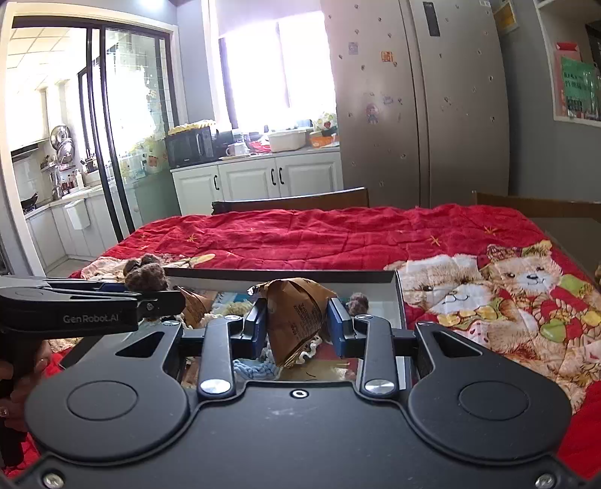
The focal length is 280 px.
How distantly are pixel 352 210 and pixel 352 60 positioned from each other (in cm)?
95.5

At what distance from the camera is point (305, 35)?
69.89 inches

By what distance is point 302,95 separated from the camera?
1998mm

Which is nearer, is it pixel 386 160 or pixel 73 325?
pixel 73 325

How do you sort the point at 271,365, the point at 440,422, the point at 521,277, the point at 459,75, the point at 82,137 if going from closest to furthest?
1. the point at 440,422
2. the point at 271,365
3. the point at 521,277
4. the point at 459,75
5. the point at 82,137

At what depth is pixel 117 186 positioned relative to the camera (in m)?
1.620

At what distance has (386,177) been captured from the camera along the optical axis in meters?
1.312

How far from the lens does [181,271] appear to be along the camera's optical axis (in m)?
0.361

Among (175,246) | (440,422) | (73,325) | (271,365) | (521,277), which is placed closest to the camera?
(440,422)

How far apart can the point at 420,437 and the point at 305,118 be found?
7.092 ft

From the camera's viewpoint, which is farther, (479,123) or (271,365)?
(479,123)

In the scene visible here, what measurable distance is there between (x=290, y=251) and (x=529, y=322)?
358 mm

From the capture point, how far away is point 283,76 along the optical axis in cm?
197.4

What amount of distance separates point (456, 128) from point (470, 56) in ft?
1.293

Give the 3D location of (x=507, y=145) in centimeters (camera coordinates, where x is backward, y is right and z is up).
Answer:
(-106.6, 105.2, 45.9)

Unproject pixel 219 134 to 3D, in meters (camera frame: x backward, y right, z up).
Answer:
(-1.928, -0.593, 0.758)

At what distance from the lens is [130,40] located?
5.161 feet

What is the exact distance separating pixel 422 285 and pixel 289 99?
2.081 metres

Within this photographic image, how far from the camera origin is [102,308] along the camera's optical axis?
0.383ft

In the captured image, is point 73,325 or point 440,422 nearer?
point 440,422

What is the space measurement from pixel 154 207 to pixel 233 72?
4.327 ft

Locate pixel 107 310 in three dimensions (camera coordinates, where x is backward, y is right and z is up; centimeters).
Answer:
(-11.9, -10.1, -3.9)

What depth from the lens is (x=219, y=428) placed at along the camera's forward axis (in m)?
0.043
